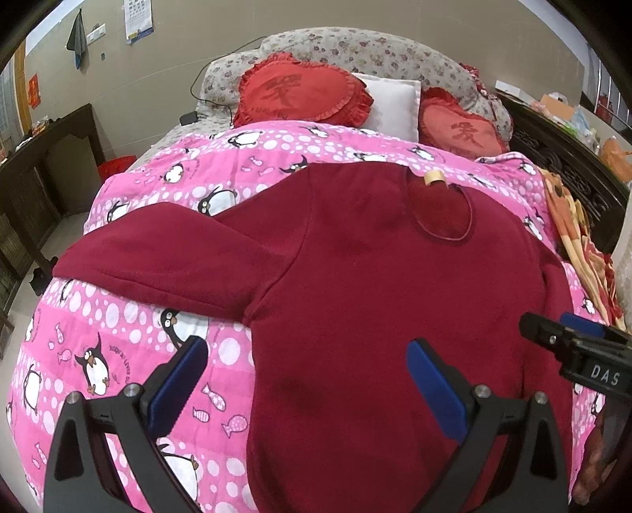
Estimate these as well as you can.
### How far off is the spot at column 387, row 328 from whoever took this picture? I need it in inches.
7.1 in from the camera.

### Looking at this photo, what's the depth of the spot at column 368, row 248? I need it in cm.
Maybe 22.5 cm.

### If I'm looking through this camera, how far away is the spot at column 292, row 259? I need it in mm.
216 mm from the camera.

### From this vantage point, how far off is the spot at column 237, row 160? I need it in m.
Depth: 0.285 m.

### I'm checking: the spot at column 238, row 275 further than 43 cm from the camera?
Nope

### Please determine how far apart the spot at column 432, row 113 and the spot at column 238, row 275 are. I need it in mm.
The distance is about 878 mm.

